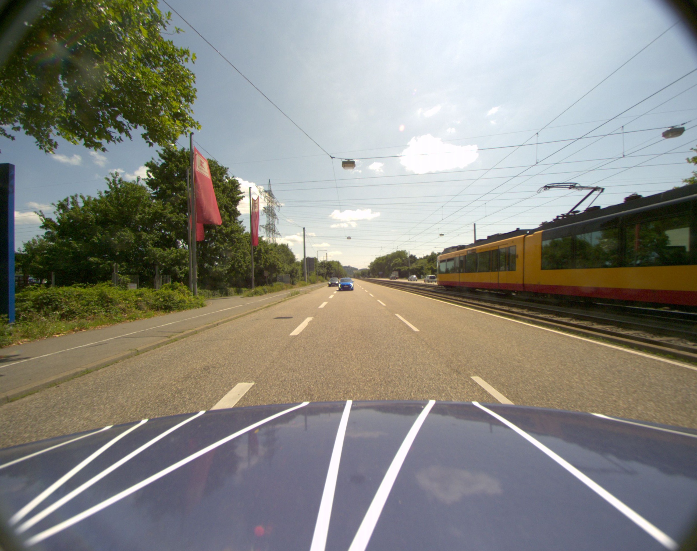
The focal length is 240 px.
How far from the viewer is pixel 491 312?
415 inches

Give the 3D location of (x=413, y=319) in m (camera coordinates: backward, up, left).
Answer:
(-8.94, -1.51, -2.31)

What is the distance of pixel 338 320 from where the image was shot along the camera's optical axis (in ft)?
30.7

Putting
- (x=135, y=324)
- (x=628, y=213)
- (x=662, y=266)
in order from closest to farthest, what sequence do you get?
1. (x=662, y=266)
2. (x=628, y=213)
3. (x=135, y=324)

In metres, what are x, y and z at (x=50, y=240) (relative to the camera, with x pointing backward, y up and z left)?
(-17.47, 2.69, 21.37)

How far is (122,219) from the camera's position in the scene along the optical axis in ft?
59.9

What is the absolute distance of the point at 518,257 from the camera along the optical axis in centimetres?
1256

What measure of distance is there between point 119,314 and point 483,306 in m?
16.1

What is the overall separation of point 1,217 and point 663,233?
20552 mm

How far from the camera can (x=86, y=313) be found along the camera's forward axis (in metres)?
8.74

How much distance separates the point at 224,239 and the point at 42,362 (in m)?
21.0

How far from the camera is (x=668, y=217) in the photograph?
670cm

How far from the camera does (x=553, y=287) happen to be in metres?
10.4

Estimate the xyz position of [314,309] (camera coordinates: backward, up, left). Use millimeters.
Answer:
(-12860, -1628, 1879)

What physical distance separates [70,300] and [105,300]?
2.93 ft

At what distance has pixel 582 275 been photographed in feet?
29.8

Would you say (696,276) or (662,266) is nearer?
(696,276)

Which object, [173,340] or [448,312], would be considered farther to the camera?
[448,312]

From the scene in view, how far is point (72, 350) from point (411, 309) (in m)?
11.0

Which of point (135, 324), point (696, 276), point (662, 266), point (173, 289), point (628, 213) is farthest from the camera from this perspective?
point (173, 289)

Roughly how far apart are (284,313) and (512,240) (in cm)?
1246

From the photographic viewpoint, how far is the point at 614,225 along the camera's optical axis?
800 centimetres

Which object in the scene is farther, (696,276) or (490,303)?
(490,303)
